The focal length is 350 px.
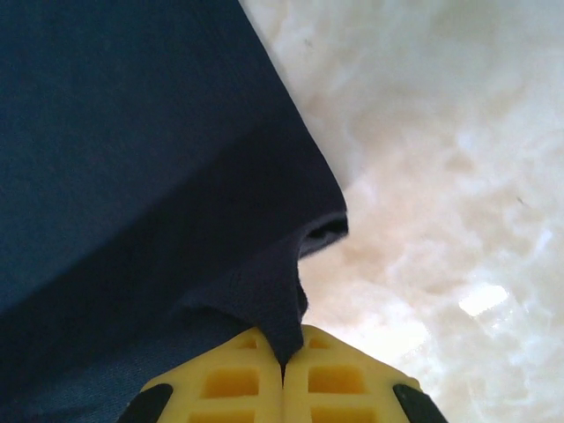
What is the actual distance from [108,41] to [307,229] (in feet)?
0.501

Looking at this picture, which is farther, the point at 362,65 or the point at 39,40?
the point at 39,40

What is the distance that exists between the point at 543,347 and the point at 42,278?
284mm

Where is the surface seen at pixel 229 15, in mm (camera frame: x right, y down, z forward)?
(-28, -107, 184)

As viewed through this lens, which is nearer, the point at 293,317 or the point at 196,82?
the point at 293,317

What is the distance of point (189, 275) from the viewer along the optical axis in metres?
0.195

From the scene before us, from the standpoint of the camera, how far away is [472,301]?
0.177 m

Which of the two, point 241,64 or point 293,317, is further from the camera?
point 241,64

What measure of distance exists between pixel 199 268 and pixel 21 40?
16.8cm

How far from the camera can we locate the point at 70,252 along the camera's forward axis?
8.21 inches

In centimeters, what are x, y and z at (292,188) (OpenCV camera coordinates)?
(0.5, -1.5, 18.6)

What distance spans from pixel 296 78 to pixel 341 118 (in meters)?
0.032

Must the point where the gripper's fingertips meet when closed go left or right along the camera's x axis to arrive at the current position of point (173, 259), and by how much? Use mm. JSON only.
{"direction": "left", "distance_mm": 63}

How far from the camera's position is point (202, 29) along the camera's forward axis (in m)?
0.185

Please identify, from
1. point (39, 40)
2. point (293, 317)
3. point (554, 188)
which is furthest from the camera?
point (39, 40)

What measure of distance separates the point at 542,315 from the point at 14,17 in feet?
1.079

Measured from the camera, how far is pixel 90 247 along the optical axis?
207 mm

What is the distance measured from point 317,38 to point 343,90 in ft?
0.099

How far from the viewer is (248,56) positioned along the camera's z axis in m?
0.184

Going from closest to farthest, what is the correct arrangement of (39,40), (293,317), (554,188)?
1. (293,317)
2. (554,188)
3. (39,40)

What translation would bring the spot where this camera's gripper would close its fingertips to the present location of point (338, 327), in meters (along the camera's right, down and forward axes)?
(0.031, 0.026, 0.097)

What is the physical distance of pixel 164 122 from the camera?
0.634ft

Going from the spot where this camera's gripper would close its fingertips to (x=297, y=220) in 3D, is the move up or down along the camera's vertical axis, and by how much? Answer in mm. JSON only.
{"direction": "up", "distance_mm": 32}

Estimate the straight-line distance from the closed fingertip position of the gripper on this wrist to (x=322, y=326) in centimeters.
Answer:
10.4

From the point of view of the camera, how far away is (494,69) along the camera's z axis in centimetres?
16.5

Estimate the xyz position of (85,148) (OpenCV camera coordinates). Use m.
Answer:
(-0.115, -0.039, 0.201)

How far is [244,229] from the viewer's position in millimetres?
190
